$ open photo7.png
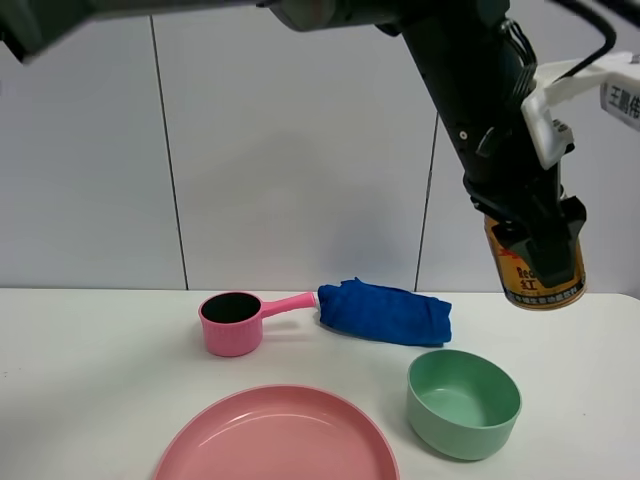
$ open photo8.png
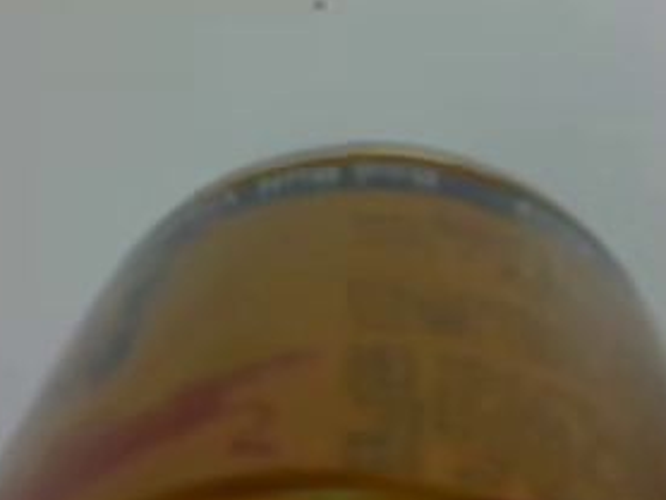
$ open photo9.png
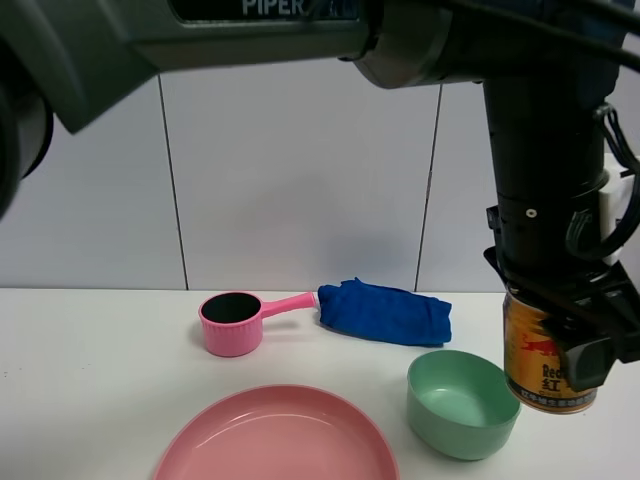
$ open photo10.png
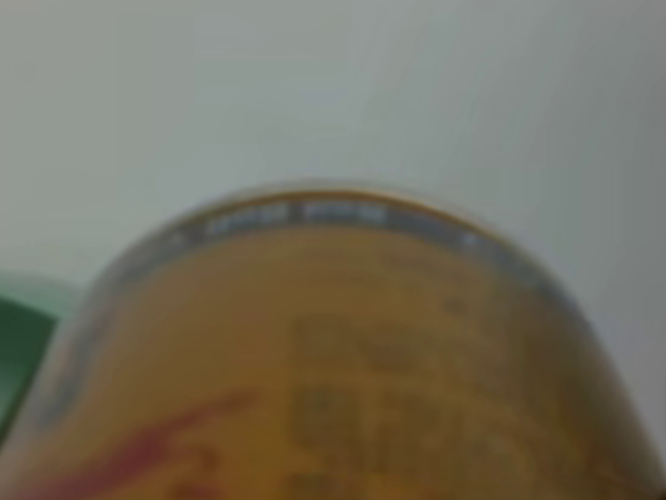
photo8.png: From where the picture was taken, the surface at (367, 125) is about thirty-five centimetres away.
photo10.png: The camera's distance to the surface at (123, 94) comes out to twenty-eight centimetres.
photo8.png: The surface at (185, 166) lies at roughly thirty-six centimetres from the camera.
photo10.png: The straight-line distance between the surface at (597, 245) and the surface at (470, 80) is four centimetres.
